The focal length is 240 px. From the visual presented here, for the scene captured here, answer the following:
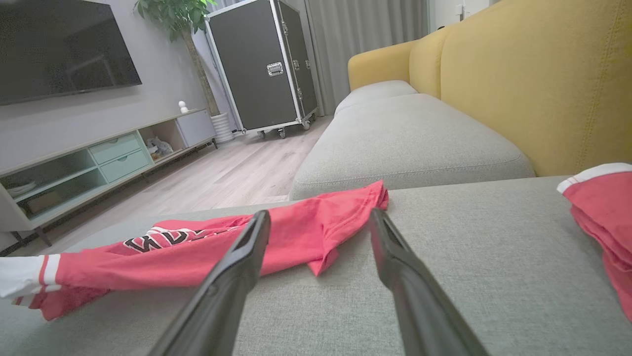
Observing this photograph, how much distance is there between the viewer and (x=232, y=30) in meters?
2.29

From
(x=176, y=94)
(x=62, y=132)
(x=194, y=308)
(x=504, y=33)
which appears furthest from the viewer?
(x=176, y=94)

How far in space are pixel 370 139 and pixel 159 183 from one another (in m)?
2.18

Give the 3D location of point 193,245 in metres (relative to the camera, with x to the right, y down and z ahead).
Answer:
(-0.128, 0.050, 0.252)

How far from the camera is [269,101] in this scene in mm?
2537

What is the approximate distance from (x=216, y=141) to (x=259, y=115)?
0.93 m

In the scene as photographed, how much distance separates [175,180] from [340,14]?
2.76 metres

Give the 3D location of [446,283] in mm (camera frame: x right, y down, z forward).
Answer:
(111, 73, 205)

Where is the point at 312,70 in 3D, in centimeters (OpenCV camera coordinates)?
(-5.1, -170.1, 324.9)

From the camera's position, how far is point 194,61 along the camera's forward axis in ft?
9.59

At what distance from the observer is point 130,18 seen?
2.35m

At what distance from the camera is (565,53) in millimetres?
408

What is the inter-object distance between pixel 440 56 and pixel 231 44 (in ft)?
6.49

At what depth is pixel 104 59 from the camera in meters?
2.01

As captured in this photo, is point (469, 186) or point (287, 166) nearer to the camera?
point (469, 186)

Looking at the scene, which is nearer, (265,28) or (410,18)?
(265,28)

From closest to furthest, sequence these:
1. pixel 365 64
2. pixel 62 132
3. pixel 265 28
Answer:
pixel 62 132 < pixel 265 28 < pixel 365 64

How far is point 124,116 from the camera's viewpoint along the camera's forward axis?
7.359 ft

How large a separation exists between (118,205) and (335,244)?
223.1 cm

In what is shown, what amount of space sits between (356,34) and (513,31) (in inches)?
116.70

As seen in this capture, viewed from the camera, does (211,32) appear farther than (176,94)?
No

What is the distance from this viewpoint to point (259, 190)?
4.971ft

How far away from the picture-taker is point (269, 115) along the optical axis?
260.8 centimetres
